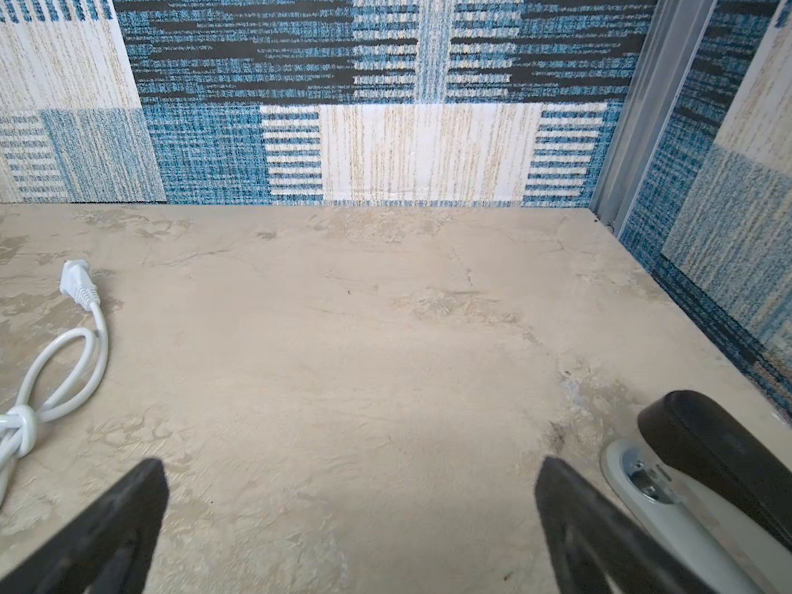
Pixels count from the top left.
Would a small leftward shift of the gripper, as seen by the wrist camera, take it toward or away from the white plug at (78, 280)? toward
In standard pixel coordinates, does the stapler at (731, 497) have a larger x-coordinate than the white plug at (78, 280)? yes
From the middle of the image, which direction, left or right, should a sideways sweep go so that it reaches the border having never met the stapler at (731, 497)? left
